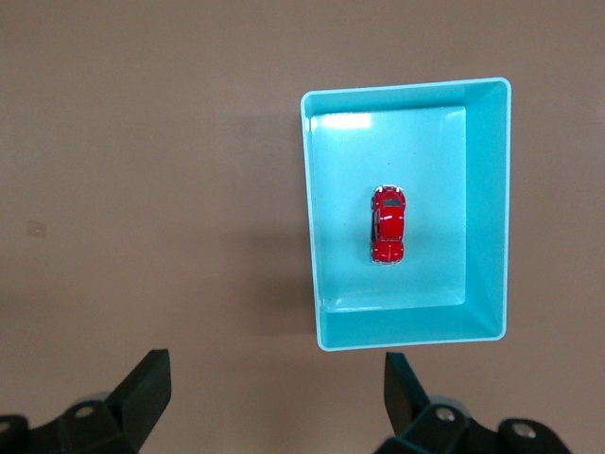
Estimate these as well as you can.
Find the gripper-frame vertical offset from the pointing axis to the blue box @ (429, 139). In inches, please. up by 5.7
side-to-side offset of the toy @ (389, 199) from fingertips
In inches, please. right by 5.2
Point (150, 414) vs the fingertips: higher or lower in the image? lower
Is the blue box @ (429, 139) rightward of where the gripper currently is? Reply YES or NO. YES
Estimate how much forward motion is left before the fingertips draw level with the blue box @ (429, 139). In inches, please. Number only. 14.8
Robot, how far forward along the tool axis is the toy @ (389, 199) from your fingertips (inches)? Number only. 13.8
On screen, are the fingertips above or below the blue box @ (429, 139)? below
